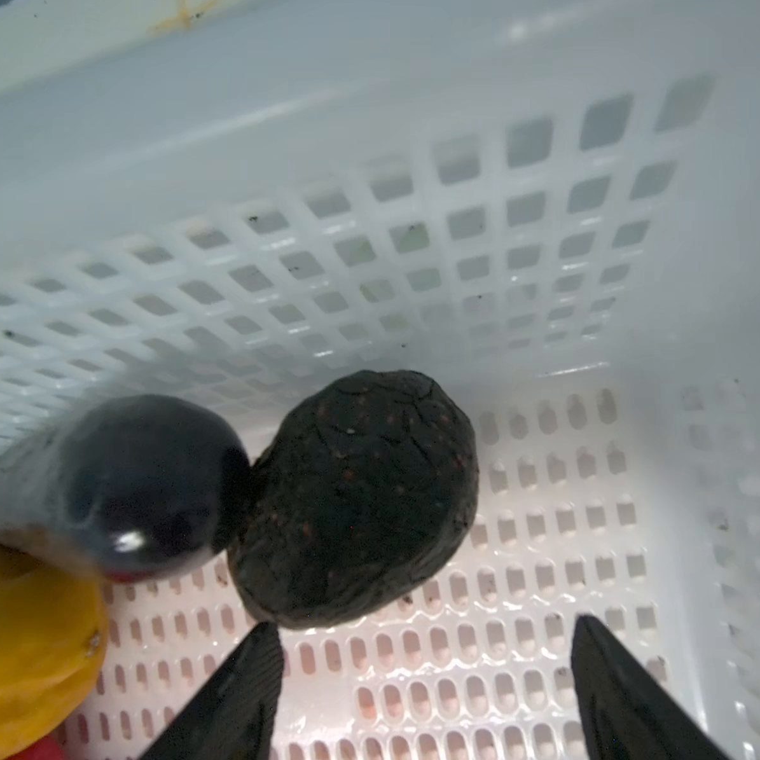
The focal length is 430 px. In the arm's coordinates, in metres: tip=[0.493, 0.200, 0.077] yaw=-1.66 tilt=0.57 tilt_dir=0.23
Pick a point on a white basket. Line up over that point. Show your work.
White basket: pixel (671, 217)
Going straight down, the gripper lands at: (448, 562)
Error right in the image ≈ 0.051 m
Error up in the image ≈ 0.080 m
Image right, in the arm's axes = (cos(yaw), sin(yaw)) = (cos(-1.66), sin(-1.66)) = (-0.089, -0.996)
Image up, in the arm's axes = (-sin(yaw), cos(yaw)) = (0.996, -0.089)
Move = error right * image right + error up * image up = 0.051 * (-0.089, -0.996) + 0.080 * (0.996, -0.089) = (0.075, -0.058) m
New position = tip + move = (0.493, 0.200) + (0.075, -0.058) = (0.568, 0.142) m
Length of the move = sqrt(0.075^2 + (-0.058)^2) = 0.095 m
Lined up already (within 0.02 m)? 0.095 >= 0.02, so no
